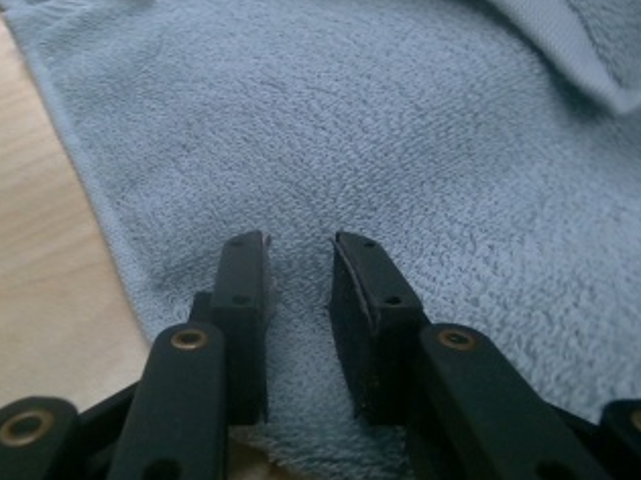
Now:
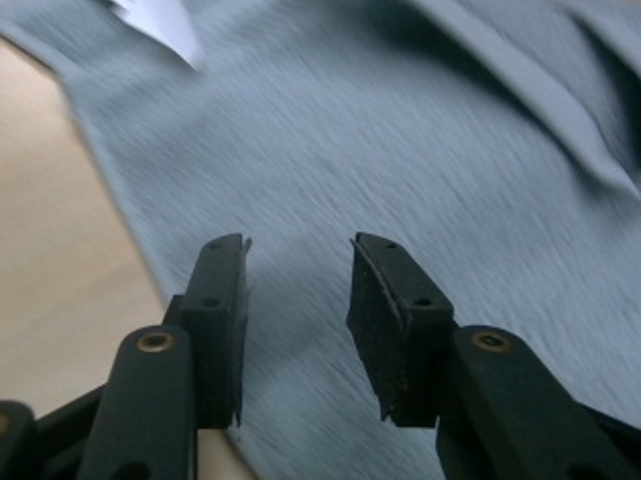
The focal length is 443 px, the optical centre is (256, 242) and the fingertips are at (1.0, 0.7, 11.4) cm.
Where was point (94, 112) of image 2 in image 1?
[40, 49]
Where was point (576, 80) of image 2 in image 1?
out of view
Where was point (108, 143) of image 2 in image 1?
[58, 80]
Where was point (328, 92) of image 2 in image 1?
[282, 8]
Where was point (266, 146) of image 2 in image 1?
[212, 67]
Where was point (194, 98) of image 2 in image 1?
[140, 25]
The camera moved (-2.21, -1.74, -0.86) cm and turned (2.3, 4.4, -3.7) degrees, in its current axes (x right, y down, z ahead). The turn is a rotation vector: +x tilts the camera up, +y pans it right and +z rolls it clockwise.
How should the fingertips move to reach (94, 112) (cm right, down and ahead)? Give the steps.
Match in image 1: (40, 49)
Lens distortion: small
Corrected for the turn = (40, 49) rotated by (-2.3, -4.4, 3.7) degrees = (13, 48)
Parallax in x = 13 − 94 = -81 px
Pixels from centre = 13 − 256 = -243 px
Depth = (focal length × move right − pixels from centre × move ahead) / parallax = (443 × (-2.21) − (-243) × (-0.86)) / (-81) = (-979.03 − 208.98) / (-81) = -1188.01 / (-81) = 14.7 cm
Right of the camera = (x − centre x) × depth / focal length = (94 − 256) × 14.7 / 443 = -5.4 cm
Down from the camera = (y − centre y) × depth / focal length = (112 − 242) × 14.7 / 443 = -4.3 cm
From the fingertips = (right, down, depth) − fingertips = (-5.4, -4.3, 14.7) − (1.0, 0.7, 11.4) = (-6.4, -5.0, 3.3) cm
Between the fingers? no
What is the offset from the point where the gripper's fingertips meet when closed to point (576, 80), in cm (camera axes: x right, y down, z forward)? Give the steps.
Match in image 1: out of view, so can't triangulate
Estimated depth ≈ 19.1 cm
Right of the camera ≈ 14.0 cm
Down from the camera ≈ -7.1 cm
From the fingertips = (right, down, depth) − fingertips = (14.0, -7.1, 19.1) − (1.0, 0.7, 11.4) = (13.0, -7.8, 7.7) cm
Between the fingers? no
